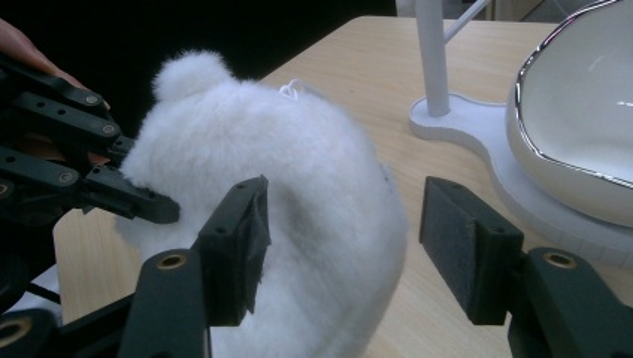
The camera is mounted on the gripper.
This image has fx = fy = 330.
Could you estimate how far point (444, 15) is from the camera? 2108 millimeters.
Is point (111, 136) further back in the scene than point (521, 41)? No.
Work out how far point (61, 42) is from the camera's viewpoint. 569 millimeters.
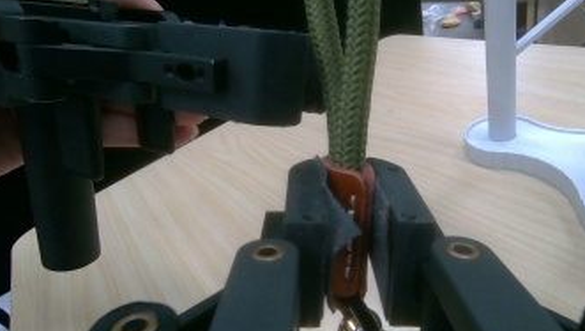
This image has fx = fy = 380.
Could you estimate how far point (234, 204) is from the camera? 356 millimeters.
Is point (347, 170) further back in the scene than point (181, 96)? No.
Work out how far point (534, 11) is from the camera's viewpoint. 1613 millimeters.
